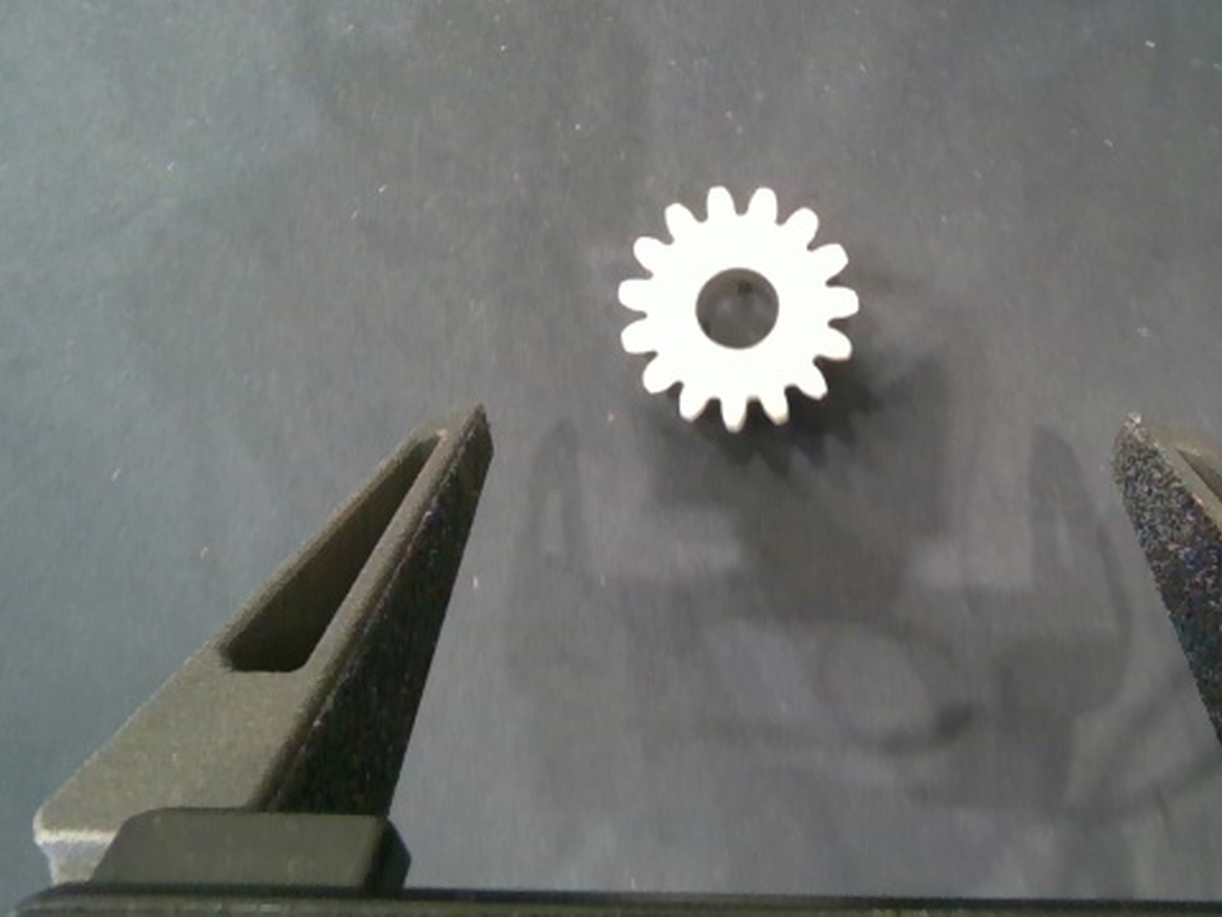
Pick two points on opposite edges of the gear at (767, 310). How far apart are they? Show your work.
True span ~ 4.0 cm
Edges: (624, 304), (850, 315)
Apparent span = sqrt((850 - 624)**2 + (315 - 304)**2) = 226 px
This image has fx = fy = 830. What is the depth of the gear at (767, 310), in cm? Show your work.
Depth = focal length * true span / apparent span = 830 * 4.0 / 226 = 14.7 cm
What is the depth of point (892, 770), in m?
0.18
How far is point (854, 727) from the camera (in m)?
0.18
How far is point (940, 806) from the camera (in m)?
0.18
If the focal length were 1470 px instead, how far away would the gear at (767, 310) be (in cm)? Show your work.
Depth = focal length * true span / apparent span = 1470 * 4.0 / 226 = 26.0 cm
